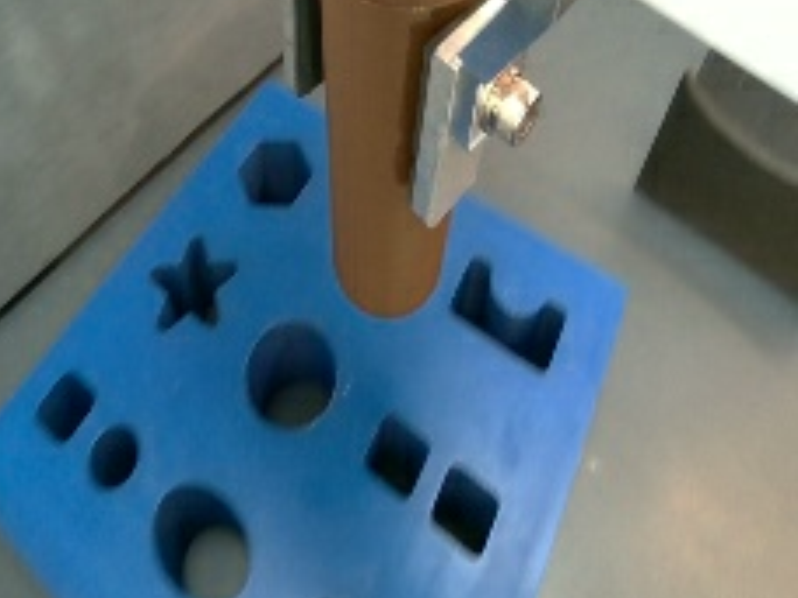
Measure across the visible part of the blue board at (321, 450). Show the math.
True span ≈ 22.9 cm
Opposite edges: (82, 315), (539, 573)
Apparent span = √((539 - 82)² + (573 - 315)²) = 525 px
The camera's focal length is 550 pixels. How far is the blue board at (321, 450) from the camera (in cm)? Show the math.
Distance = focal length × true span / apparent span = 550 × 22.9 / 525 = 24.0 cm
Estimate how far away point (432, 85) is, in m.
0.12
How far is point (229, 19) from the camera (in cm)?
41.3
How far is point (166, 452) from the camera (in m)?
0.24
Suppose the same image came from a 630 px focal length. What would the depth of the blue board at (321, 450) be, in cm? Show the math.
Distance = focal length × true span / apparent span = 630 × 22.9 / 525 = 27.5 cm
